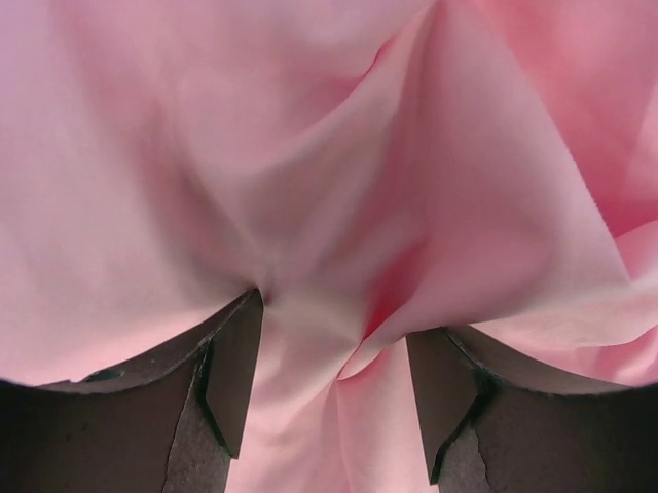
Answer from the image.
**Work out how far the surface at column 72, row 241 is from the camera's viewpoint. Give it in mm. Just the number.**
141

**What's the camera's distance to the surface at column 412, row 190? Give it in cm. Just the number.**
14.0

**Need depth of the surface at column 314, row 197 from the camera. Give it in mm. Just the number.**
147

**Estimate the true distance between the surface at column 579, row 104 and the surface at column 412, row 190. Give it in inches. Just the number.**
2.5

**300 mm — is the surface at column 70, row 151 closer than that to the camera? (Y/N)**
Y

